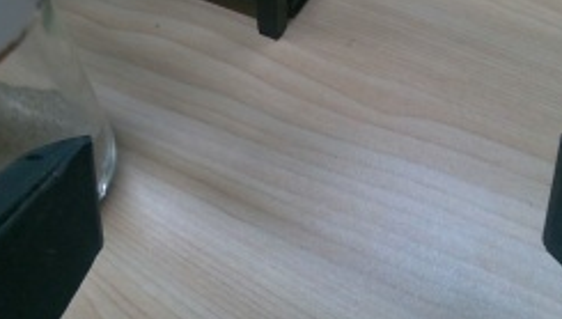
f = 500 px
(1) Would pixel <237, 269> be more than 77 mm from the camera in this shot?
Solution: yes
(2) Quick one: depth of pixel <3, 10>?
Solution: 10.3 cm
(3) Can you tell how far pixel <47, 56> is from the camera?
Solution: 12.3 cm
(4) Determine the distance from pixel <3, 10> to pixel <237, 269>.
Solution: 10.2 cm
